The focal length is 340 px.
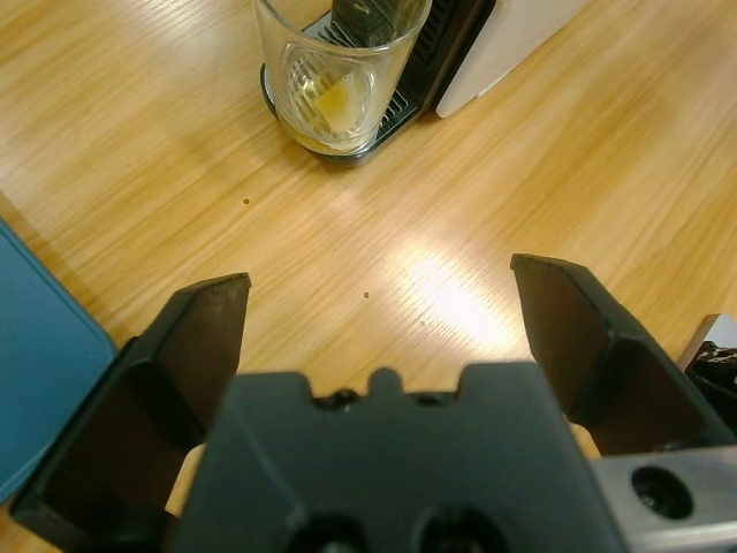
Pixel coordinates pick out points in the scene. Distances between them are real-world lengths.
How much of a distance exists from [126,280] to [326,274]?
0.116 meters

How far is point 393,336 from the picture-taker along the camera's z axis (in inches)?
9.02

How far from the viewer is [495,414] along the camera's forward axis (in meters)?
0.050

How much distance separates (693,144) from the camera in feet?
1.006

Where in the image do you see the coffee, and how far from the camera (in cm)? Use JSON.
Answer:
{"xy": [328, 106], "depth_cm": 16.1}

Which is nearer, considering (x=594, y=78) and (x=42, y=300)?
(x=42, y=300)

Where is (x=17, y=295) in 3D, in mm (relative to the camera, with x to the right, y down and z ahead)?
(-200, -2, 185)

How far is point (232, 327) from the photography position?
0.107m

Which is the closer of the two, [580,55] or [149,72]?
[149,72]

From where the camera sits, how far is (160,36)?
21.6 centimetres

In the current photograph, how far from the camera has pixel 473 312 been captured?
0.243m

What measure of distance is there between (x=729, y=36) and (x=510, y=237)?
380 millimetres

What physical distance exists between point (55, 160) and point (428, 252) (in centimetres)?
23.5

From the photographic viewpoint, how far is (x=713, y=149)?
0.312 meters

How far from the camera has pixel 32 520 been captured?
4.9 centimetres

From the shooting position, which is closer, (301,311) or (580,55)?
(301,311)

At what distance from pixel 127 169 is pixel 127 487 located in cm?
20.6

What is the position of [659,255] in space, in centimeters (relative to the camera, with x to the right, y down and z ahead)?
(23.7, -3.7, 28.4)
